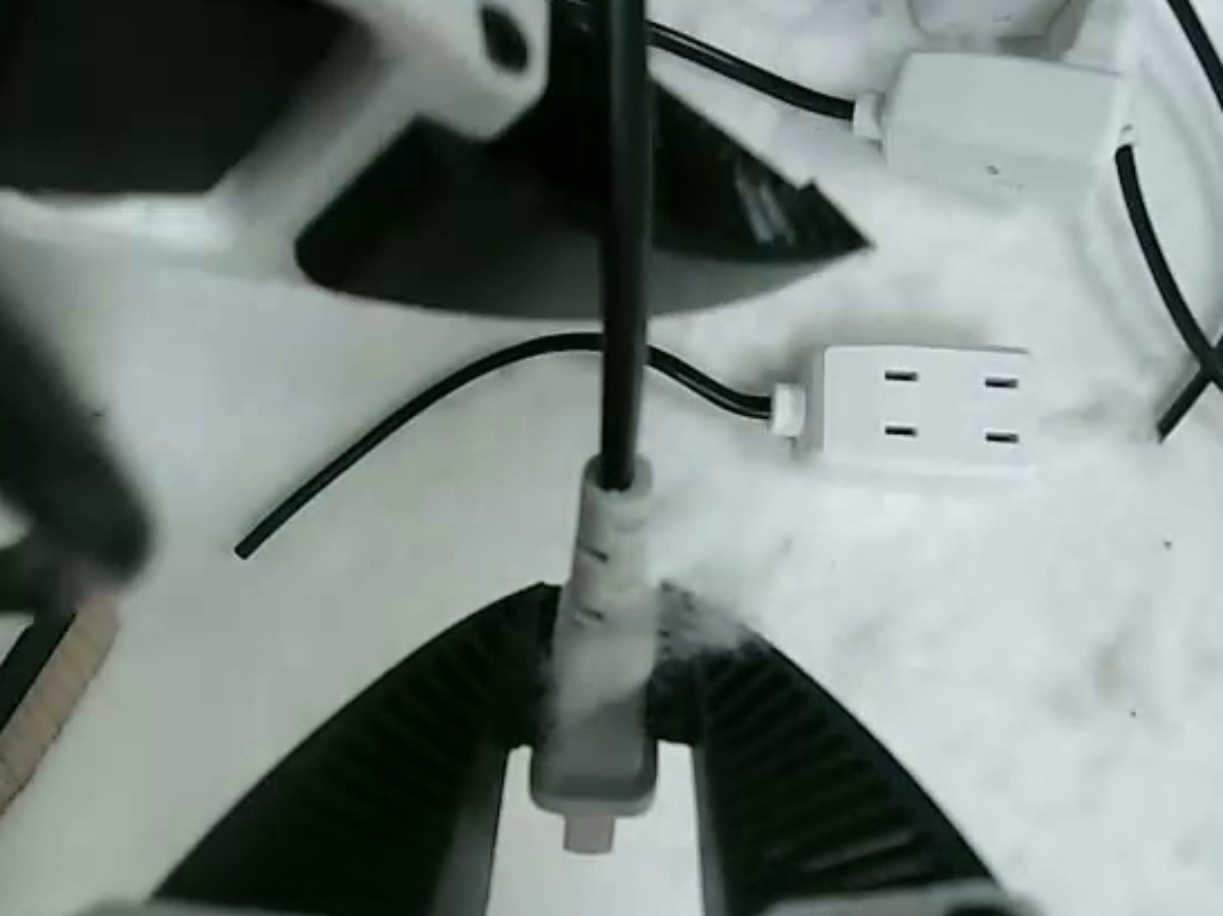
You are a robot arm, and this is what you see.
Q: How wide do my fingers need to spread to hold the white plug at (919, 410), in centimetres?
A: 2.7 cm
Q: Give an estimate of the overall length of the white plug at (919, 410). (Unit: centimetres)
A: 5.4 cm
